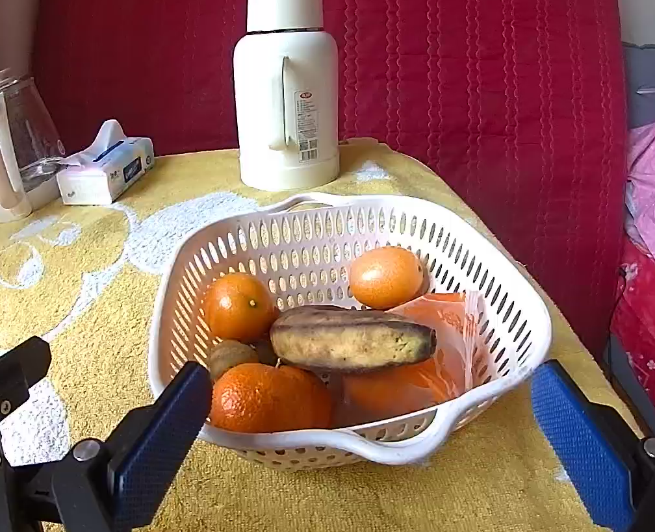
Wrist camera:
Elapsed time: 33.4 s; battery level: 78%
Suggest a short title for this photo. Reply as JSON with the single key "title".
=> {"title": "Fruit Basket Between Gripper Fingers"}
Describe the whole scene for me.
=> A white perforated basket holding orange fruit, a browned banana and an orange plastic packet sits on a yellow cloth with white patterns. Behind it are a cream-colored flask, a pack of tissues and a clear glass jug, with a dark red quilted fabric in the background. Black and blue gripper fingers reach in from both sides.
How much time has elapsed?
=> The elapsed time is 33.4 s.
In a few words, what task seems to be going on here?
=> Handling a basket of fruit
Determine whether pixel (272, 523) or the white perforated basket near (307, 243) is closer to the camera.
=> Pixel (272, 523), by the look of it.
